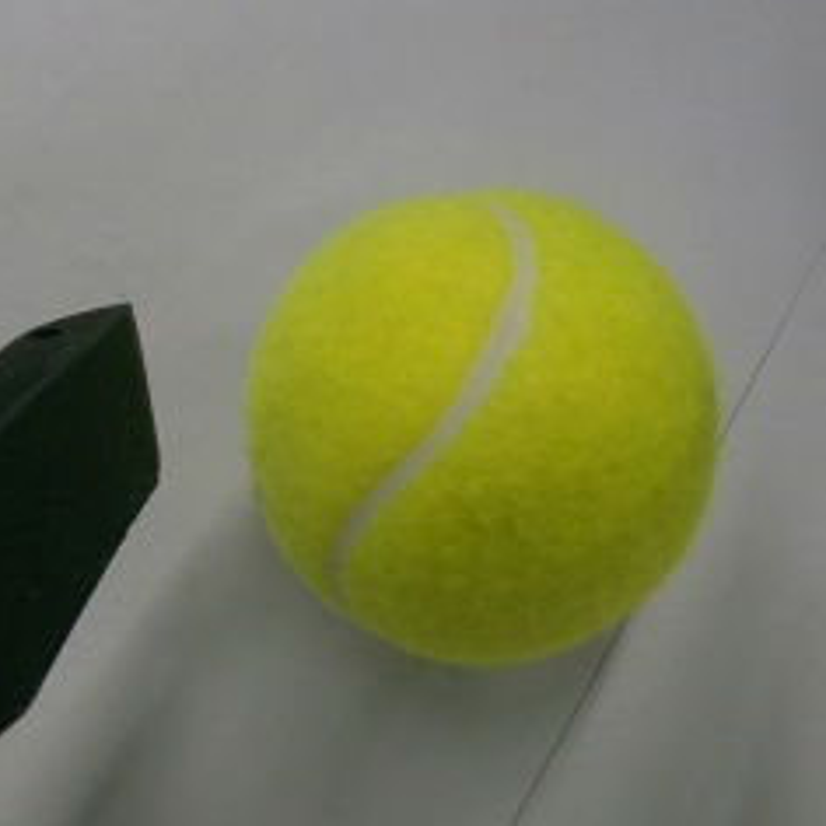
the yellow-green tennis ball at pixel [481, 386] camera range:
8 cm
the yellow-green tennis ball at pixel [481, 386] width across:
6 cm
